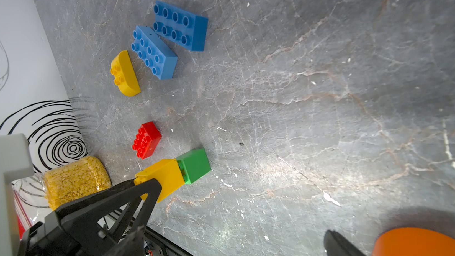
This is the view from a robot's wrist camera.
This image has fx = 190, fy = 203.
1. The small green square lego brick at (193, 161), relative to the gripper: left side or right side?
left
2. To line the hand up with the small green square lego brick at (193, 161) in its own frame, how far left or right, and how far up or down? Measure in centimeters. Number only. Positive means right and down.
[-5.6, 4.8]
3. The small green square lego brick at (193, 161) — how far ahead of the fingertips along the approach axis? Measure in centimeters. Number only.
13.8
